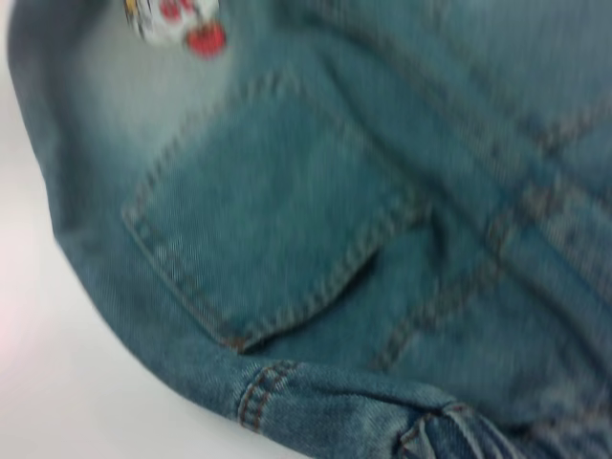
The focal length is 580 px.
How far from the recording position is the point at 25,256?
12.47 inches

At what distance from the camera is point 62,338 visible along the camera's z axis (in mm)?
288

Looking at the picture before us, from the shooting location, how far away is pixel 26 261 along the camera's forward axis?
0.315m

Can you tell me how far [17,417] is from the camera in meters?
0.272

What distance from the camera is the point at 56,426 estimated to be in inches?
10.49

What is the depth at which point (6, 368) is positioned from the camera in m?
0.286

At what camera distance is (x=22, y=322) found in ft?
0.975

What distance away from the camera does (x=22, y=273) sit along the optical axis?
1.022 ft
